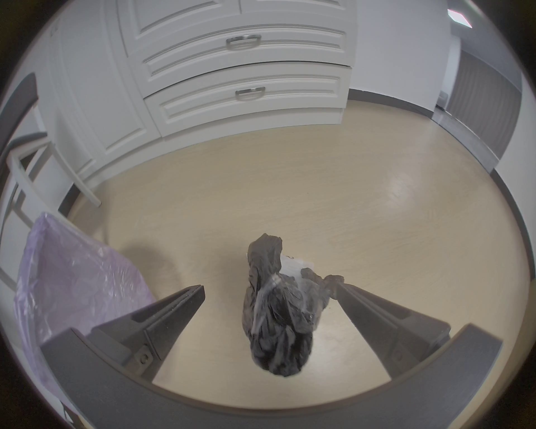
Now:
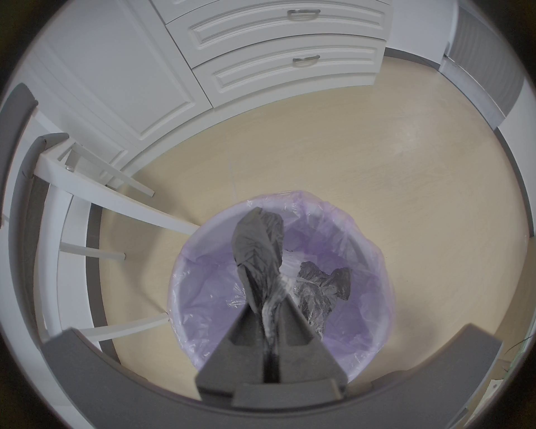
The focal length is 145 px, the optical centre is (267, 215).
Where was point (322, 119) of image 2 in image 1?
[254, 155]
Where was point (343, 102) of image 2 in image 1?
[291, 139]
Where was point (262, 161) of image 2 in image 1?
[171, 194]
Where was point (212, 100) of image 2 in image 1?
[160, 130]
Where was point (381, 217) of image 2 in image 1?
hidden
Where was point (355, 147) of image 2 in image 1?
[275, 188]
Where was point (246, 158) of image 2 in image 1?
[163, 189]
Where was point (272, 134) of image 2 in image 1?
[196, 168]
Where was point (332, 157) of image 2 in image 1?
[237, 198]
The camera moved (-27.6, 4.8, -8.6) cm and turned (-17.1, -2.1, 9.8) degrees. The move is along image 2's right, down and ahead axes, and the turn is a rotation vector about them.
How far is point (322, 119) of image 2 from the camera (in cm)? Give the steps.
Same point in image 1: (254, 155)
Lens distortion: too large to triangulate
Depth ≈ 46.5 cm
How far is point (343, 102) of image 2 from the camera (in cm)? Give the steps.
Same point in image 1: (291, 139)
Lens distortion: too large to triangulate
Depth ≈ 47.5 cm
